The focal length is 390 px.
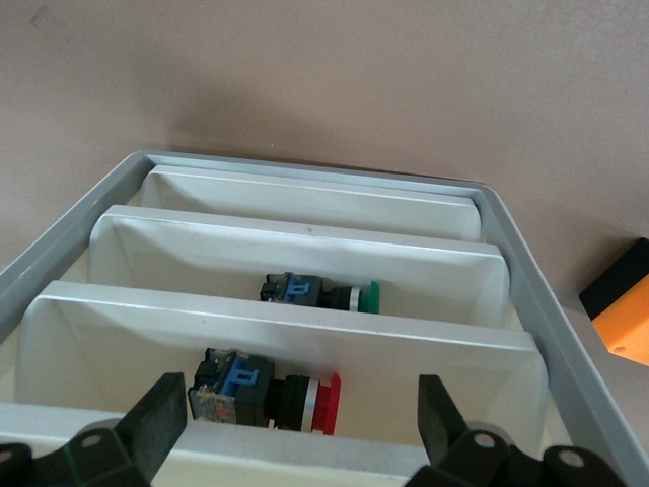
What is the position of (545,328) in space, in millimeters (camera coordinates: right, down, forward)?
(111, 41, 199)

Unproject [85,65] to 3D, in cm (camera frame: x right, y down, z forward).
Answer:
(-17.9, -13.4, 28.7)

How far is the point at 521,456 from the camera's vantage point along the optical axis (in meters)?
0.10

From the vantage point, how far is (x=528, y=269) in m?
0.23

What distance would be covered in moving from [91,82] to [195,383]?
9.48 inches

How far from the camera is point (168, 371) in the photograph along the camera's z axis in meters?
0.23

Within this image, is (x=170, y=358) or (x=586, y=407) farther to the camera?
(x=170, y=358)

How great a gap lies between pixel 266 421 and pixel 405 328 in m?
0.09

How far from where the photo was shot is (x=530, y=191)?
1.013 feet

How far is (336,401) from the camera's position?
20.9cm

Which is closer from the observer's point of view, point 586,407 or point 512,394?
point 586,407

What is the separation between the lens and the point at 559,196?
1.012ft

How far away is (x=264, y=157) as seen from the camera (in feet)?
1.04

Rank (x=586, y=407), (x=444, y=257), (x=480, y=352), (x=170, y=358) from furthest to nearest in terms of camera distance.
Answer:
(x=444, y=257) > (x=170, y=358) > (x=480, y=352) > (x=586, y=407)

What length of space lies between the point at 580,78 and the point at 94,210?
12.81 inches

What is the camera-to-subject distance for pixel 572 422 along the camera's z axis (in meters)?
0.17

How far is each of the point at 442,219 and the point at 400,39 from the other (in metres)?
0.13

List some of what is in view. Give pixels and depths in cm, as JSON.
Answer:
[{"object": "red-capped button", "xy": [270, 388], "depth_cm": 20.9}]
